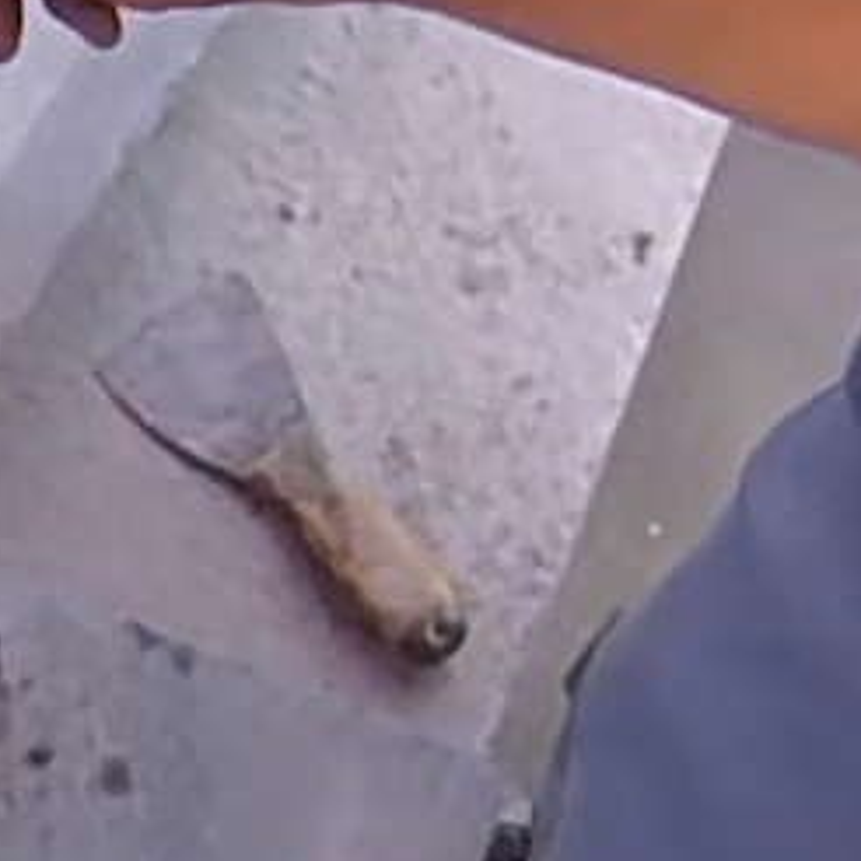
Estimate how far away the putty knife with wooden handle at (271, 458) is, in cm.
83.8
